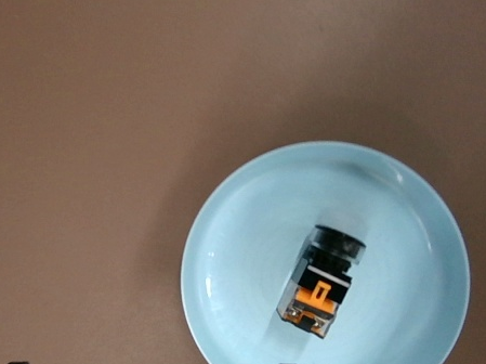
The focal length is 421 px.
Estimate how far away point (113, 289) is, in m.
0.311
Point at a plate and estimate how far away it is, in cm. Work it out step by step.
Position in the image: (243, 256)
Endpoints: (181, 268), (469, 287)
Apparent span = √((469 - 181)² + (287 - 268)²) = 289 px
Real span ≈ 18.5 cm
Depth = focal length × real span / apparent span = 421 × 18.5 / 289 = 26.9 cm
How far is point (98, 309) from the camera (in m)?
0.313
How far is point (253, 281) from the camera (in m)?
0.291
